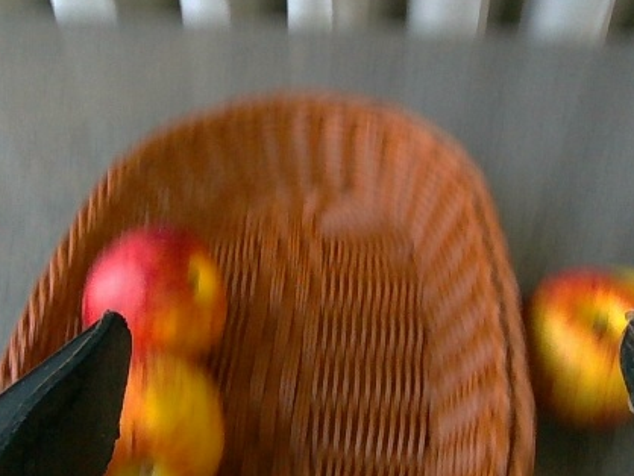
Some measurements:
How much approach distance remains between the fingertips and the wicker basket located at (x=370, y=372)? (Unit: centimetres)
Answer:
Around 15.6 centimetres to go.
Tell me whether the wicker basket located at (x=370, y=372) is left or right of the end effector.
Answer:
Should be right.
